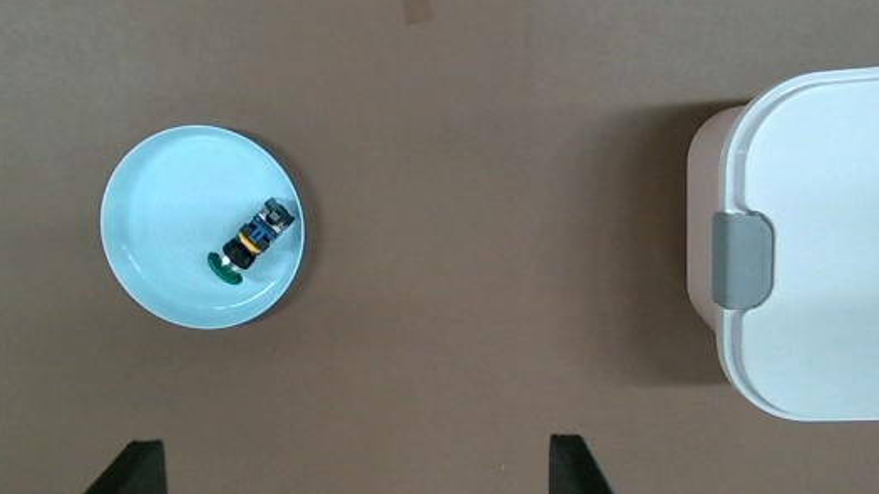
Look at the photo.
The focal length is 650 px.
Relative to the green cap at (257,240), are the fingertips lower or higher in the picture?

lower

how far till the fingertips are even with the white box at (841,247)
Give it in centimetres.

25.5

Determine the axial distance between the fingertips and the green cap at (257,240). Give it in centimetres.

39.3

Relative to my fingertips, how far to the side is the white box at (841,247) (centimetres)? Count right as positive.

29.4

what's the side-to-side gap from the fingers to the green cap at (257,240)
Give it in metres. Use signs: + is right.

-0.115

